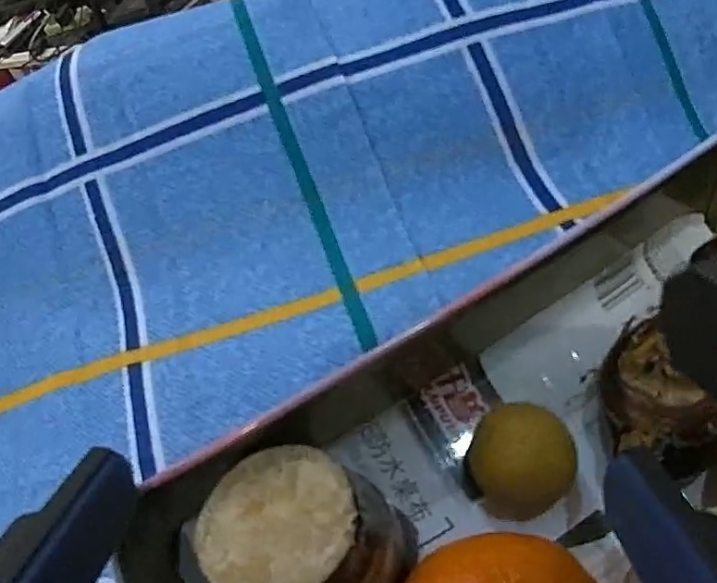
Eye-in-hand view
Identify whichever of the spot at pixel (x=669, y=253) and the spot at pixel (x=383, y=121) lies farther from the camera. the spot at pixel (x=383, y=121)
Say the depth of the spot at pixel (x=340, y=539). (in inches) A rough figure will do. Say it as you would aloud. four inches
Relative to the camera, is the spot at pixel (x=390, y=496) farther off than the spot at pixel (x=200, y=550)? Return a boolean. true
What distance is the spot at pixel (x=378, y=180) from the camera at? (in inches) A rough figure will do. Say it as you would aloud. eight inches
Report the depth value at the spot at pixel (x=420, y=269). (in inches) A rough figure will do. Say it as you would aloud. seven inches
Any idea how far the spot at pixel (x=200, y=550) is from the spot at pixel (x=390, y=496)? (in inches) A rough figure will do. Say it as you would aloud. two inches
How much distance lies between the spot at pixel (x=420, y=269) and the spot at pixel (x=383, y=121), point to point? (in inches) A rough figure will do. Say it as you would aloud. two inches
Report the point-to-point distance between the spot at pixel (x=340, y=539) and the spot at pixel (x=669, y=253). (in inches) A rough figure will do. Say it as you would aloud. five inches
